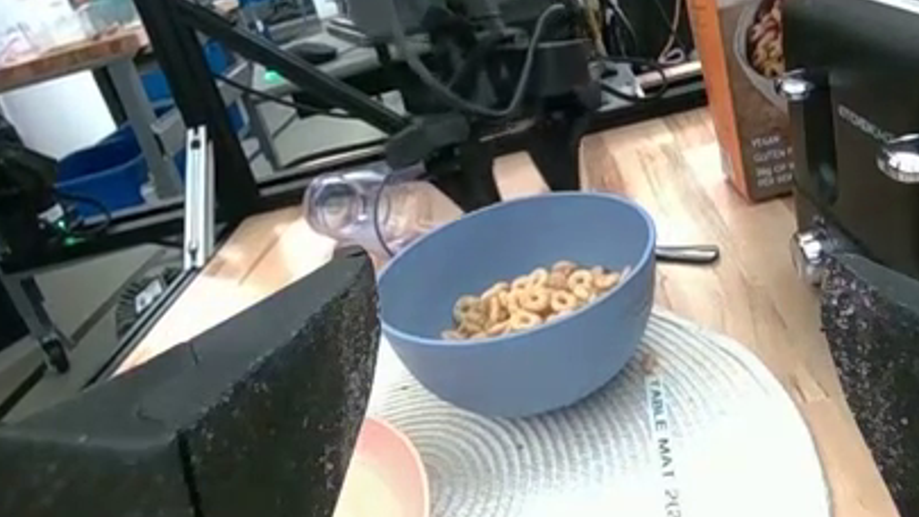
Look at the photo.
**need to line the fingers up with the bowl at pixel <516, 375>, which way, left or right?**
Left

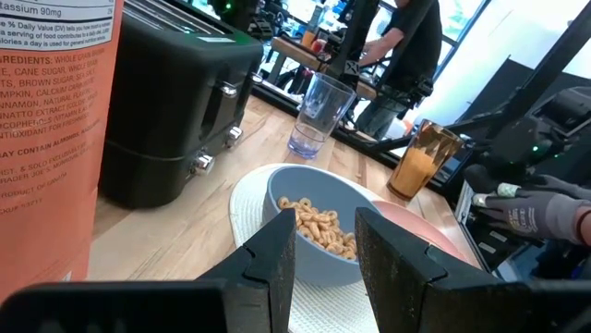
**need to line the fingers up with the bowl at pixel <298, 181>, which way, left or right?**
Left

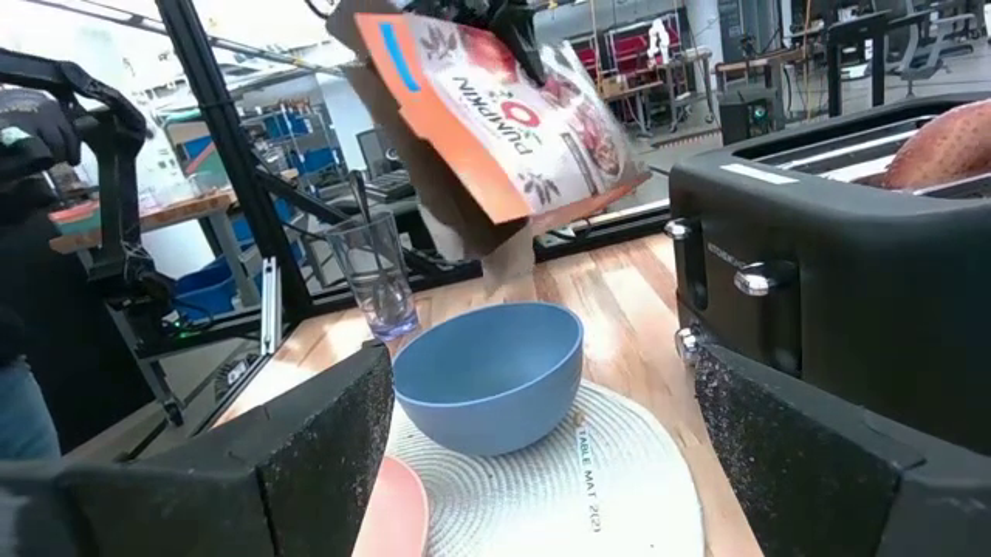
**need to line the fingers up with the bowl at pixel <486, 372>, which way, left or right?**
Left

